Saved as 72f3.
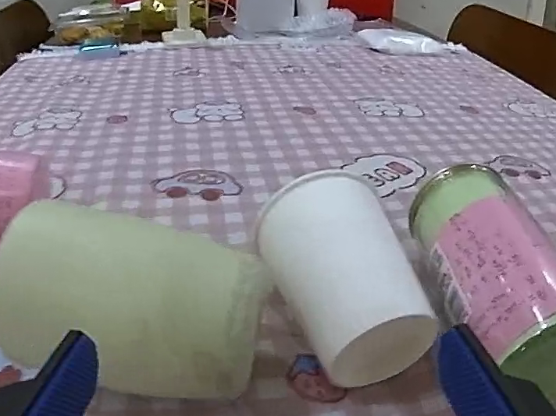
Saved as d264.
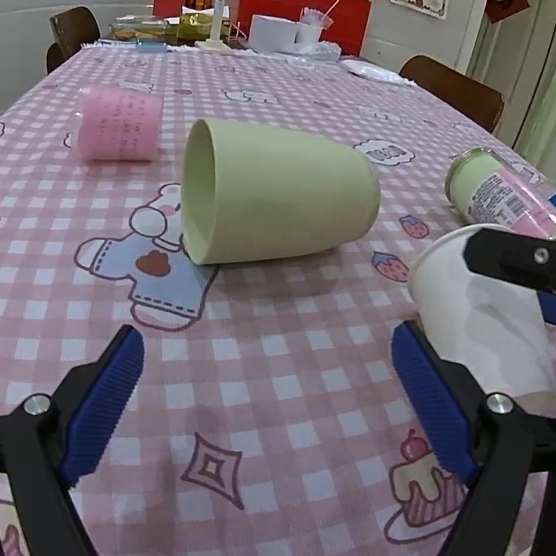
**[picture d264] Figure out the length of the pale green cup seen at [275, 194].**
Roughly 12.0 cm.

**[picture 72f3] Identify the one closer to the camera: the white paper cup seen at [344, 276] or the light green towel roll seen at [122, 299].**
That would be the light green towel roll.

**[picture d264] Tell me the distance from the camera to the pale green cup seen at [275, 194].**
About 17.2 cm from the camera.

